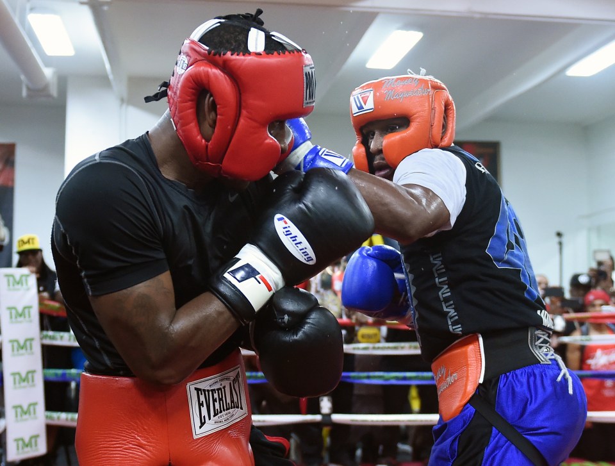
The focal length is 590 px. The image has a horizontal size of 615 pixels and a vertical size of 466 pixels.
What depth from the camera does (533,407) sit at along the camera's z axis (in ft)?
4.90

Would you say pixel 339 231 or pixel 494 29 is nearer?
pixel 339 231

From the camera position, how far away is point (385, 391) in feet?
13.0

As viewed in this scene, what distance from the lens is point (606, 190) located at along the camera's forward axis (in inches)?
356

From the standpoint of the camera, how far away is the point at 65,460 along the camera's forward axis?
4176mm

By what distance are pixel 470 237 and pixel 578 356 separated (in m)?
2.57

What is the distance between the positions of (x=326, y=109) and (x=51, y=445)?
271 centimetres

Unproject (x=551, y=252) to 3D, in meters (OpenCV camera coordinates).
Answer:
(3.84, 0.30, 9.35)

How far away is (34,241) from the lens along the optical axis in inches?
181

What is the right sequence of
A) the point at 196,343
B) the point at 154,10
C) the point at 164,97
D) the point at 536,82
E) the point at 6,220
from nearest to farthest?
the point at 196,343 < the point at 164,97 < the point at 154,10 < the point at 536,82 < the point at 6,220

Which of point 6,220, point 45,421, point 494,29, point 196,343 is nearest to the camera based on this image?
point 196,343

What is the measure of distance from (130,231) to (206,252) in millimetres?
205

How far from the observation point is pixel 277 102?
1.17 meters

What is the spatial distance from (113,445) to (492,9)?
4220 millimetres

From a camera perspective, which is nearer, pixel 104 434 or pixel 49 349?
pixel 104 434

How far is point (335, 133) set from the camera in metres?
3.81

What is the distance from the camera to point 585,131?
8961mm

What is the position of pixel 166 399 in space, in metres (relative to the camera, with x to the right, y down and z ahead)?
(-0.28, 0.33, 1.18)

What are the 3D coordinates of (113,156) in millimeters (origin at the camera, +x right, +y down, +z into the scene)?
(-389, -153, 1191)

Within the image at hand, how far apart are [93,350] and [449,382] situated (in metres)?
0.95

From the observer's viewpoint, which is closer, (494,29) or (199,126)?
(199,126)

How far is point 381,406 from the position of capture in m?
3.87

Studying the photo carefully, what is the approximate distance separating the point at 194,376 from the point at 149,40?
11.8ft
